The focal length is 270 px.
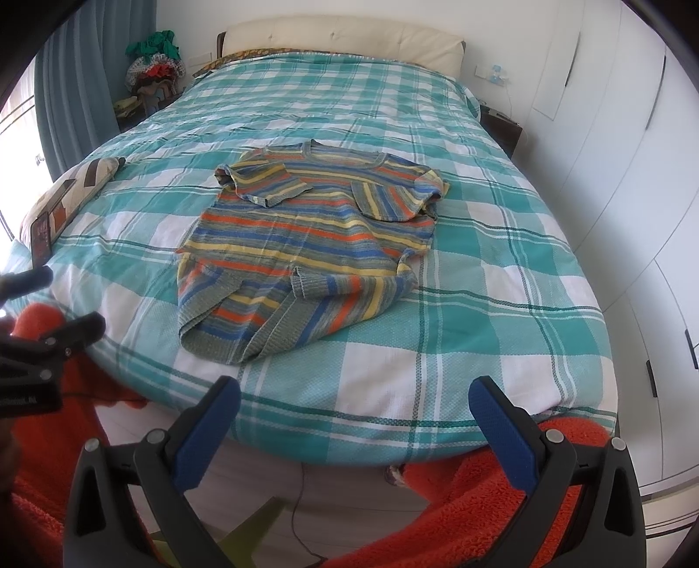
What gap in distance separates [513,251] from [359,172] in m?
0.319

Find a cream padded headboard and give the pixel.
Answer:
(341,34)

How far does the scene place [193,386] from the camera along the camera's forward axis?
0.225 metres

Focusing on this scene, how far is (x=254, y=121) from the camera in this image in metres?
0.681

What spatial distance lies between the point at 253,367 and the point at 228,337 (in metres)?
0.043

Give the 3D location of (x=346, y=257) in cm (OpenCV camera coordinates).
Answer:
(-0.8, -5.5, 34.3)

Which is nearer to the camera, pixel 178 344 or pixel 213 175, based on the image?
pixel 178 344

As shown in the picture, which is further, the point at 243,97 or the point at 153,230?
the point at 243,97

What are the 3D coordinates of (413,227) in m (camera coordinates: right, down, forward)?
(0.093, -0.111, 0.393)

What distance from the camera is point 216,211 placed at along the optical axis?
369 millimetres

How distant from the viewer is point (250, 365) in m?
0.244

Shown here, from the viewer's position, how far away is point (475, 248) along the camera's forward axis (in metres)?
0.383

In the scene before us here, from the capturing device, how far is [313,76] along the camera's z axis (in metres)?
1.075

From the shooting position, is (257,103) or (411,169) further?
(257,103)

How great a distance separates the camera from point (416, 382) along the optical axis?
0.251 metres

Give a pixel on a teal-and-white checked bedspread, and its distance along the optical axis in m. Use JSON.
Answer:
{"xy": [480, 279], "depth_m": 0.346}

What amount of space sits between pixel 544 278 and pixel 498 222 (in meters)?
0.139

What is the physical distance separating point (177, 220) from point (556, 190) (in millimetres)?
1795

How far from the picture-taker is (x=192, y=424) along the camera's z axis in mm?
72
